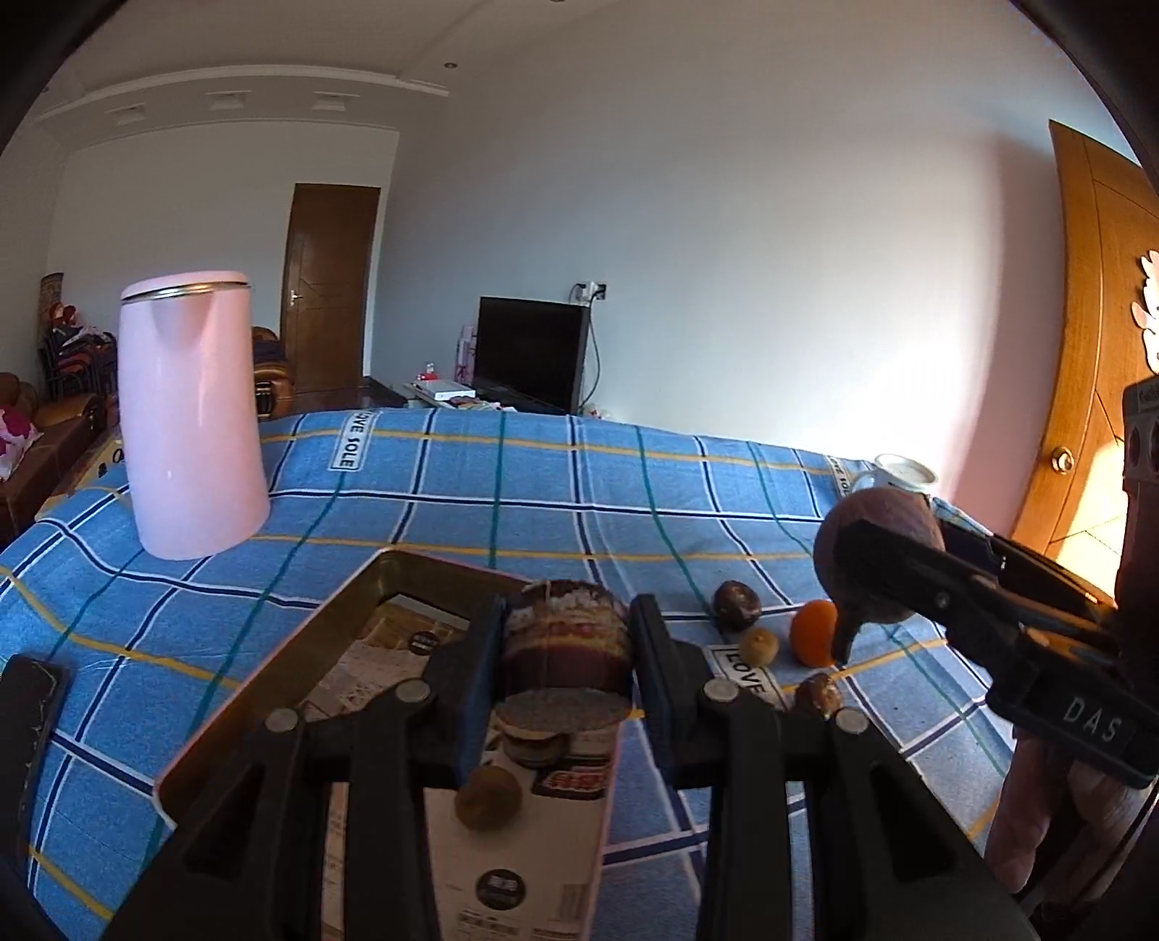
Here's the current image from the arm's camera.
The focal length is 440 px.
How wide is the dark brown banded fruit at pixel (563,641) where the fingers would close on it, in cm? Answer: 3.1 centimeters
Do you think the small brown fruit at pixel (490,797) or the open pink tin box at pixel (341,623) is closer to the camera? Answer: The small brown fruit
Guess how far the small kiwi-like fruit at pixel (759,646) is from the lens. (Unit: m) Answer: 0.248 meters
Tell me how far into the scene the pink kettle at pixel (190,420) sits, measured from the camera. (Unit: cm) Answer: 23.1 centimeters
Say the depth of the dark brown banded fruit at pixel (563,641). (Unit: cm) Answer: 9.7 centimeters
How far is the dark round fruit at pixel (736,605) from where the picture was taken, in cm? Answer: 28.4 centimeters
